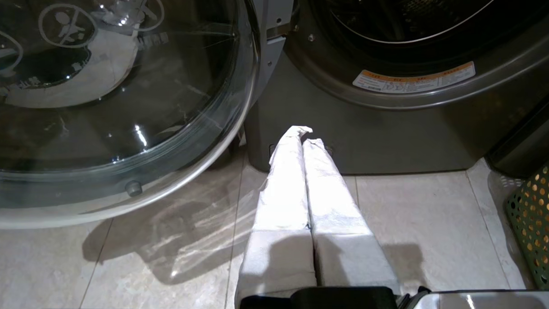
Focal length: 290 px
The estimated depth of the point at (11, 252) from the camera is 726 millimetres.
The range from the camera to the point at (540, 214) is 645 millimetres.
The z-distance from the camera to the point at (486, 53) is 546 millimetres.
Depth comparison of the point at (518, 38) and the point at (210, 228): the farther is the point at (210, 228).
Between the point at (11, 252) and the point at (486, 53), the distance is 1170 millimetres.
